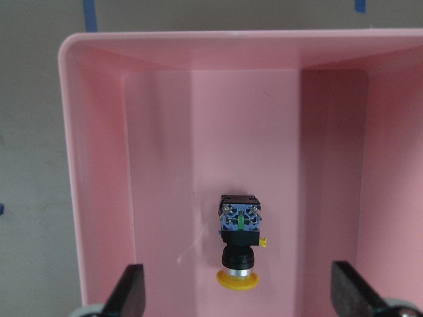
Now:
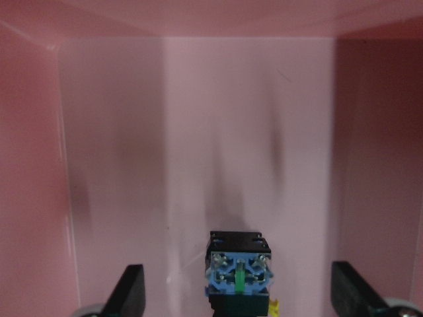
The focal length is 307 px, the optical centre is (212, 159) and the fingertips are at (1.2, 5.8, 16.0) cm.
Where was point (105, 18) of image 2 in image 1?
[157, 64]
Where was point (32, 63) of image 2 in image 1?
[112, 90]
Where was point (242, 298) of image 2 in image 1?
[243, 233]
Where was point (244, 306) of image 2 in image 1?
[243, 238]
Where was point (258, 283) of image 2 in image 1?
[252, 224]
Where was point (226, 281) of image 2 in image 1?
[232, 222]
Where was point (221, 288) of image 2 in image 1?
[229, 227]
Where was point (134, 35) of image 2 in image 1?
[172, 70]
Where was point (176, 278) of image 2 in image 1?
[199, 227]
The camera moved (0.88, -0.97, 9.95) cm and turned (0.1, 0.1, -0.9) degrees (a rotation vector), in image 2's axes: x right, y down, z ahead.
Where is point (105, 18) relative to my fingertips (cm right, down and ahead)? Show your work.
In image 1: (157, 64)
Lens distortion: small
With the camera's turn undone = (157, 64) rotated by (-0.1, -0.1, 0.9) degrees = (158, 64)
Disparity in x = 158 − 105 = 53 px
Pixels from centre = 158 − 212 = -54 px
Depth = (focal length × move right − pixels from centre × move ahead) ÷ disparity = (307 × 0.88 − (-54) × 9.95) ÷ 53 = (270.16 − (-537.3)) ÷ 53 = 807.46 ÷ 53 = 15.2 cm
Right of the camera = (x − centre x) × depth ÷ focal length = (105 − 212) × 15.2 ÷ 307 = -5.3 cm
Down from the camera = (y − centre y) × depth ÷ focal length = (18 − 159) × 15.2 ÷ 307 = -7.0 cm
From the fingertips = (right, down, depth) − fingertips = (-5.3, -7.0, 15.2) − (1.2, 5.8, 16.0) = (-6.5, -12.8, -0.8) cm
Between the fingers? no
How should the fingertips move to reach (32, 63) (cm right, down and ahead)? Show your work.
In image 1: (112, 90)
Lens distortion: small
With the camera's turn undone = (112, 90) rotated by (-0.1, -0.1, 0.9) degrees = (113, 89)
Disparity in x = 113 − 32 = 81 px
Pixels from centre = 113 − 212 = -99 px
Depth = (focal length × move right − pixels from centre × move ahead) ÷ disparity = (307 × 0.88 − (-99) × 9.95) ÷ 81 = (270.16 − (-985.05)) ÷ 81 = 1255.21 ÷ 81 = 15.5 cm
Right of the camera = (x − centre x) × depth ÷ focal length = (32 − 212) × 15.5 ÷ 307 = -9.1 cm
Down from the camera = (y − centre y) × depth ÷ focal length = (63 − 159) × 15.5 ÷ 307 = -4.8 cm
From the fingertips = (right, down, depth) − fingertips = (-9.1, -4.8, 15.5) − (1.2, 5.8, 16.0) = (-10.3, -10.6, -0.5) cm
Between the fingers? no
